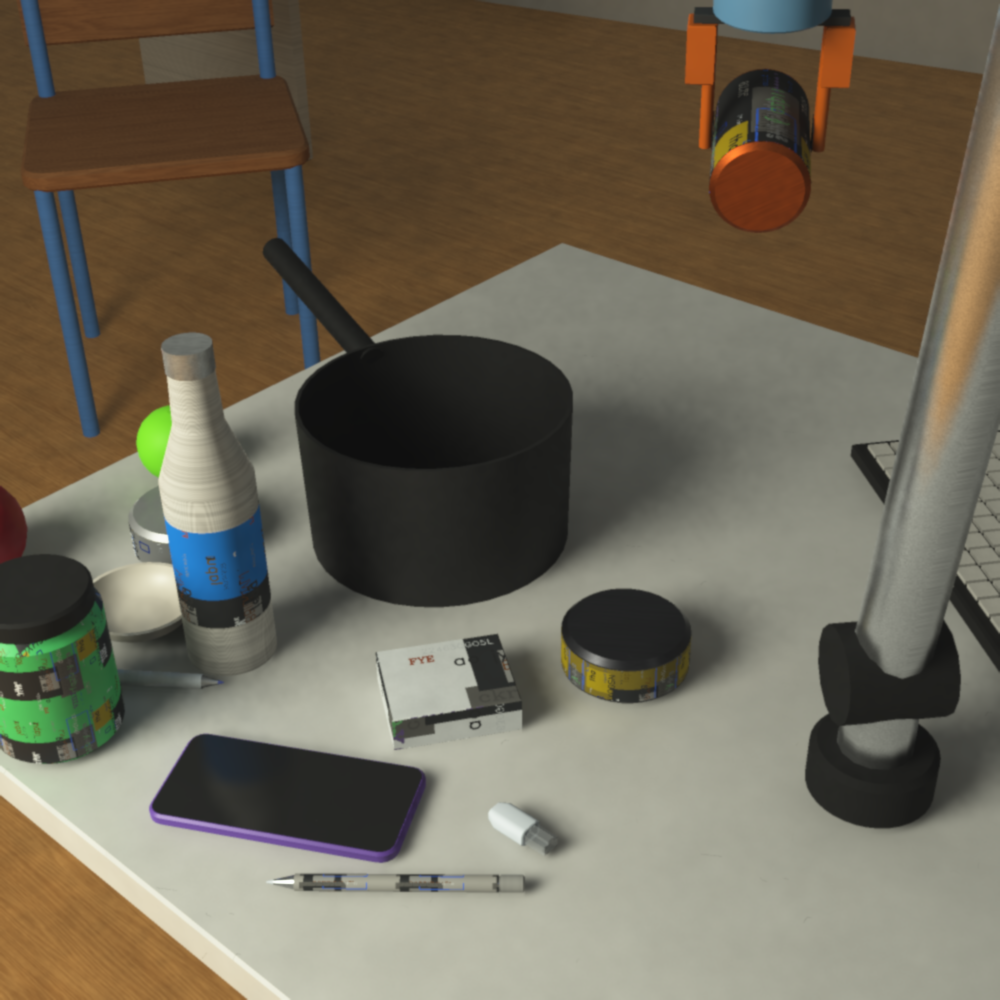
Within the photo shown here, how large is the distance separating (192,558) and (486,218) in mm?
2388

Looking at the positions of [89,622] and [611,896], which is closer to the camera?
[611,896]

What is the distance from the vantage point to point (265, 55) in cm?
254.2

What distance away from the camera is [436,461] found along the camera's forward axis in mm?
1181

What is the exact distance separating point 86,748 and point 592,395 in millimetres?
564

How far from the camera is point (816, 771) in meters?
0.845

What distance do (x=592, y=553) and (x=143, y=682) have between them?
336mm

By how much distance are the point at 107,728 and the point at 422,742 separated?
196 millimetres

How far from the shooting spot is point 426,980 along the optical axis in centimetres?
75.7

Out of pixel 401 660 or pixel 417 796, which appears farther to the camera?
pixel 401 660

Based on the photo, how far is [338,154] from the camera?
356.3 cm

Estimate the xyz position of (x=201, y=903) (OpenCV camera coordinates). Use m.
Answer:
(-0.165, 0.223, 0.803)

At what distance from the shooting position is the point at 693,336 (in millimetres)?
1368

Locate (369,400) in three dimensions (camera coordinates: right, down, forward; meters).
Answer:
(-0.102, -0.078, 1.133)

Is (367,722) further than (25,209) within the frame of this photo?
No

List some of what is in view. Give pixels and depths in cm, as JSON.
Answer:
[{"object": "can", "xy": [625, 645], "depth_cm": 93.0}, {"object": "jar", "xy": [54, 662], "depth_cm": 85.3}]

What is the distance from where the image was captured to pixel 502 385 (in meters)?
1.131

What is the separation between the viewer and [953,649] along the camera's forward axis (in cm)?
79.6
